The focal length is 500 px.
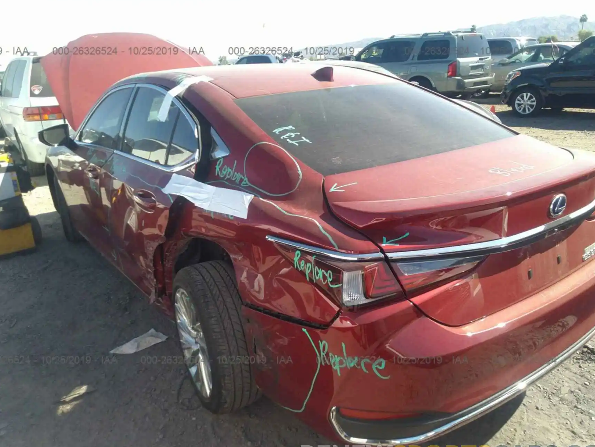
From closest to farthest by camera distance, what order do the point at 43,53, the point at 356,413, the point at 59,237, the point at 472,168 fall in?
the point at 356,413 < the point at 472,168 < the point at 59,237 < the point at 43,53

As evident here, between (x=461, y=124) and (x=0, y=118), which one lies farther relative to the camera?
(x=0, y=118)

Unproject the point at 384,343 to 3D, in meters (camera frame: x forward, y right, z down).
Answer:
(1.67, 0.29, 0.40)

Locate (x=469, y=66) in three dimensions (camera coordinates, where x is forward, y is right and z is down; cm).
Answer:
(1328, 457, -416)

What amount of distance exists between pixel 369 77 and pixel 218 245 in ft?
4.99

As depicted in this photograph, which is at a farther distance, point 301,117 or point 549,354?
point 301,117

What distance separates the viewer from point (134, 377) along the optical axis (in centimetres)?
300

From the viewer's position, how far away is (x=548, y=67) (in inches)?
449

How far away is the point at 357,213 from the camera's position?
1767 mm

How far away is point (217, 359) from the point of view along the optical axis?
2.31m

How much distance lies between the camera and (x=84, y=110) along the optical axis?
249 inches

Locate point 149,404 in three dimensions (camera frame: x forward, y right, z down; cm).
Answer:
(276, -81, 100)

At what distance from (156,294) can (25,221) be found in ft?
8.39

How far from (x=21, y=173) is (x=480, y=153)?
178 inches

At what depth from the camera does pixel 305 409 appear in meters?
1.92

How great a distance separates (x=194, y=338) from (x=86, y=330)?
133cm

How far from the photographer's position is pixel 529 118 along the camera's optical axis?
11.9 metres

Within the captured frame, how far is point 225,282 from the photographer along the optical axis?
2.38 metres

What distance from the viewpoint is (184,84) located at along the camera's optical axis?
2781mm

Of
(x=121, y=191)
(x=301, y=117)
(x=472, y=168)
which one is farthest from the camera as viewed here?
(x=121, y=191)

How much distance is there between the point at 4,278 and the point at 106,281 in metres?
0.98

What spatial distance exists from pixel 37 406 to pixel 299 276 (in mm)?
1961

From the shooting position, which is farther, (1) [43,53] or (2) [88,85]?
(1) [43,53]
